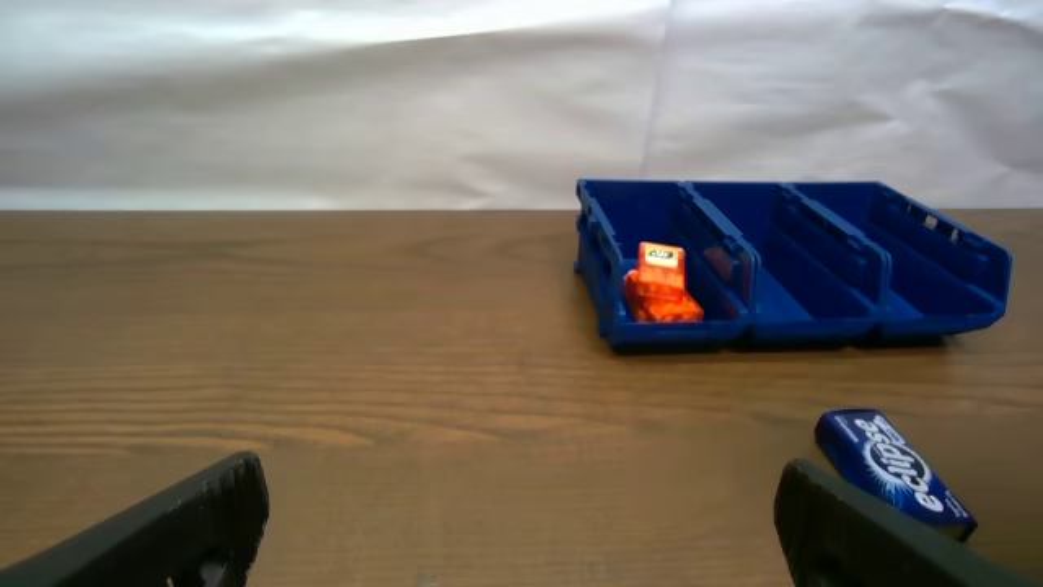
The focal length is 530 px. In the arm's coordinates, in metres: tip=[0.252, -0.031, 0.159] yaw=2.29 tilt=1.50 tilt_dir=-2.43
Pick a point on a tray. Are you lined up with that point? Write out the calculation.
Tray: at (654, 333)
Where the gripper would land if it went straight down: below the image
Offset right in the image ≈ 0.092 m
Offset up in the image ≈ 0.246 m
Image right, in the arm's axes = (cos(yaw), sin(yaw)) = (cos(2.29), sin(2.29)) = (-0.659, 0.752)
Image up, in the arm's axes = (-sin(yaw), cos(yaw)) = (-0.752, -0.659)
Move = offset right × image right + offset up × image up = 0.092 × (-0.659, 0.752) + 0.246 × (-0.752, -0.659) = (-0.246, -0.093) m
Target = tip + move = (0.252, -0.031) + (-0.246, -0.093) = (0.006, -0.124) m
Length of the move = √((-0.246)² + (-0.093)²) = 0.263 m
Lined up (within 0.02 m)? 0.263 ≥ 0.02, so no
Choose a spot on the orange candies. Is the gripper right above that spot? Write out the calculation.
Orange candies: at (664, 284)
Where the gripper would land if it went straight down: below the image
Offset right in the image ≈ 0.104 m
Offset up in the image ≈ 0.292 m
Image right, in the arm's axes = (cos(yaw), sin(yaw)) = (cos(2.29), sin(2.29)) = (-0.659, 0.752)
Image up, in the arm's axes = (-sin(yaw), cos(yaw)) = (-0.752, -0.659)
Move = offset right × image right + offset up × image up = 0.104 × (-0.659, 0.752) + 0.292 × (-0.752, -0.659) = (-0.288, -0.114) m
Target = tip + move = (0.252, -0.031) + (-0.288, -0.114) = (-0.036, -0.145) m
Length of the move = √((-0.288)² + (-0.114)²) = 0.310 m
Lined up (within 0.02 m)? 0.310 ≥ 0.02, so no
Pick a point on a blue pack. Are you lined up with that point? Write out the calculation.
Blue pack: at (895, 473)
Where the gripper would land if it went straight down: below the image
Offset right in the image ≈ 0.202 m
Offset up in the image ≈ 0.138 m
Image right, in the arm's axes = (cos(yaw), sin(yaw)) = (cos(2.29), sin(2.29)) = (-0.659, 0.752)
Image up, in the arm's axes = (-sin(yaw), cos(yaw)) = (-0.752, -0.659)
Move = offset right × image right + offset up × image up = 0.202 × (-0.659, 0.752) + 0.138 × (-0.752, -0.659) = (-0.237, 0.061) m
Target = tip + move = (0.252, -0.031) + (-0.237, 0.061) = (0.015, 0.030) m
Length of the move = √((-0.237)² + 0.061²) = 0.245 m
Lined up (within 0.02 m)? 0.245 ≥ 0.02, so no
